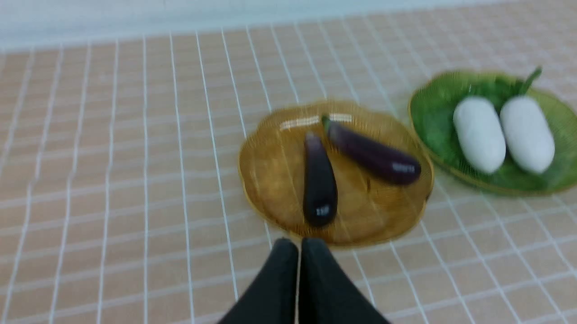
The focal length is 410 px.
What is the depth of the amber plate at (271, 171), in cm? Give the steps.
Actual size ≈ 24.1 cm
Edge pixels: (245, 140), (426, 204)
Size in pixels = √((426 − 245)² + (204 − 140)²) = 192 px
Distance from the camera = focal length × actual size / size in pixels = 410 × 24.1 / 192 = 51.5 cm
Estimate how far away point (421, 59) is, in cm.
75.3
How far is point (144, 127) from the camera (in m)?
0.607
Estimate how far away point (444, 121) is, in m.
0.630
